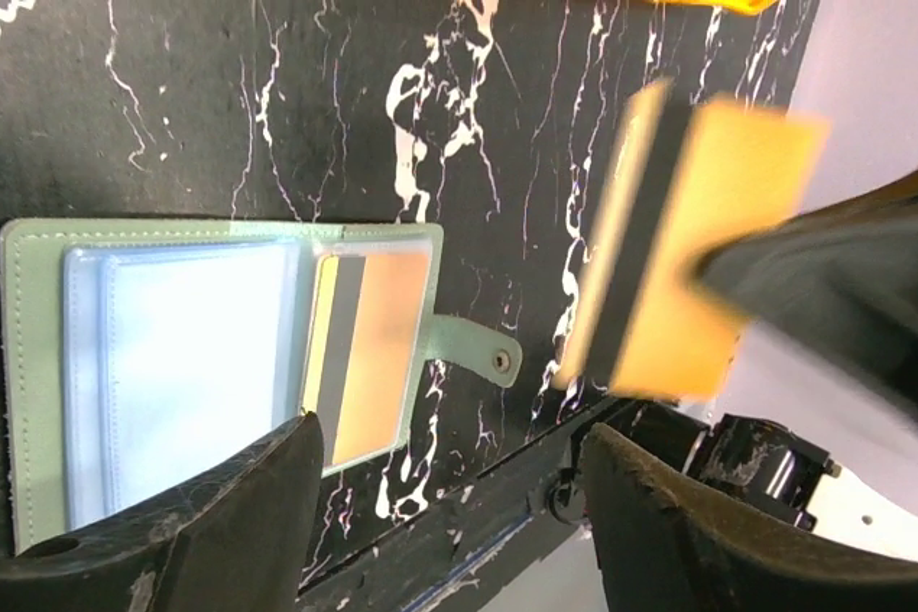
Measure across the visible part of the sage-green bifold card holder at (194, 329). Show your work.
Physical size ≈ 17.4 cm
Edge pixels: (7, 385), (521, 360)
Size in the image = √((521 - 7)² + (385 - 360)²) = 515 px
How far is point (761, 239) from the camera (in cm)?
17.1
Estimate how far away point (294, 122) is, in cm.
19.3
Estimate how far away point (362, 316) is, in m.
0.23
